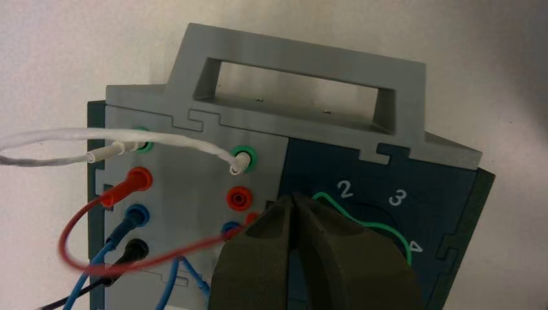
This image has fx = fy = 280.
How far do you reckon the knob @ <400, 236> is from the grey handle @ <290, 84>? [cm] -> approximately 13.9 cm
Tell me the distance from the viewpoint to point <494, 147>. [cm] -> approximately 22.5 cm
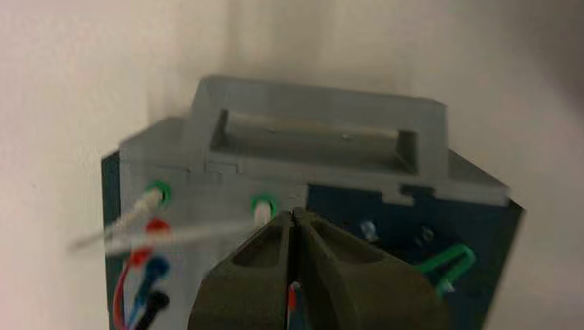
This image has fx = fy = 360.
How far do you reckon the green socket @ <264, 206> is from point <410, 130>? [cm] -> approximately 8.0 cm
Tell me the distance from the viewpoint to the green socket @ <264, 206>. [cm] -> approximately 18.1 cm
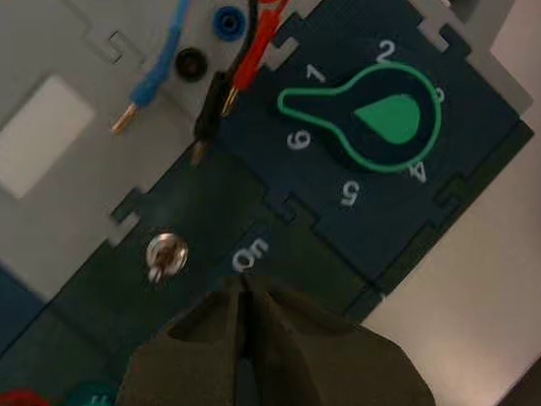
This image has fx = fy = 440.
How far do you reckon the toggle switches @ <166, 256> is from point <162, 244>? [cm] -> approximately 0.6 cm
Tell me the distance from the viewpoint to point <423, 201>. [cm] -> approximately 20.3 cm
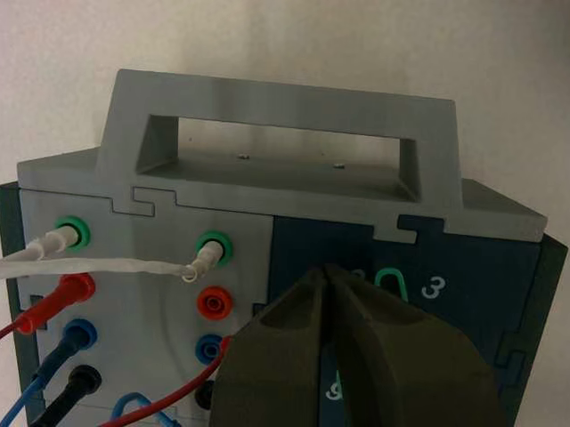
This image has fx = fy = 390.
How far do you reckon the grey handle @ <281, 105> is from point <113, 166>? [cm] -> approximately 6.6 cm
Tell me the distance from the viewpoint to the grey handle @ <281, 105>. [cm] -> approximately 13.3 cm
